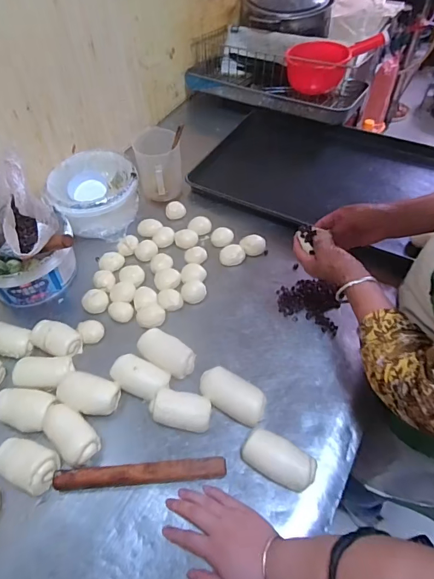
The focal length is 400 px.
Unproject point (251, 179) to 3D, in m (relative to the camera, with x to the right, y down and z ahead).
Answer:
(0.088, -0.295, 1.062)

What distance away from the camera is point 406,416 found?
0.514 metres

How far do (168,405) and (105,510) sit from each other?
6.34 inches

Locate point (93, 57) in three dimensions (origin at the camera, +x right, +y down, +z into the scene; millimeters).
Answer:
(-283, -534, 868)

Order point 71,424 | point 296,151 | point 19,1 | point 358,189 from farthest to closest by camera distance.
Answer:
point 296,151, point 358,189, point 19,1, point 71,424

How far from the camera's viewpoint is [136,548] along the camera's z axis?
0.544 meters

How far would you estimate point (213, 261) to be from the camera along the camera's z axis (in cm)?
83.4

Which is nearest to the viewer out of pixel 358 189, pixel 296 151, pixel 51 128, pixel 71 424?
pixel 71 424

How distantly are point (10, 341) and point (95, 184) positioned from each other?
434 millimetres

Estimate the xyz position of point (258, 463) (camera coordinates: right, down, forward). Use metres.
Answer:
(0.054, 0.237, 0.583)

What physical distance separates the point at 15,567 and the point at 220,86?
1.174 meters

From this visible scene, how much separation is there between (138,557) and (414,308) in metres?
0.494

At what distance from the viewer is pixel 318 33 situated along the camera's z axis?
126.1cm

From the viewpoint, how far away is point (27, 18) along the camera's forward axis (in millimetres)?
696

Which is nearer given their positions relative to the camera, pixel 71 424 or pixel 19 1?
pixel 71 424

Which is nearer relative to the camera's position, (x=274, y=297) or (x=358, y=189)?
(x=274, y=297)

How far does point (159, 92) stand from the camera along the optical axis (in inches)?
44.58

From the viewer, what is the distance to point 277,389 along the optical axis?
67.8 centimetres

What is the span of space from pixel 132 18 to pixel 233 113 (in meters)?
0.376

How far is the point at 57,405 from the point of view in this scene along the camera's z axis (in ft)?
2.052

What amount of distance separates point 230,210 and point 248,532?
0.659m

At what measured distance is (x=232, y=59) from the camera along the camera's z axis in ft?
3.761

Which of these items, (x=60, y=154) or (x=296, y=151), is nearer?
(x=60, y=154)
